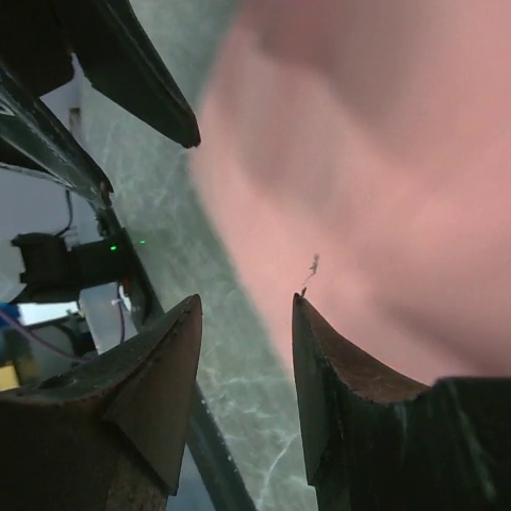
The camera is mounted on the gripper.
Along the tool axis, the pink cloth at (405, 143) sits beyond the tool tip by 2.5 inches.
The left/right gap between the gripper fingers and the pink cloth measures 2.5 inches to the right.
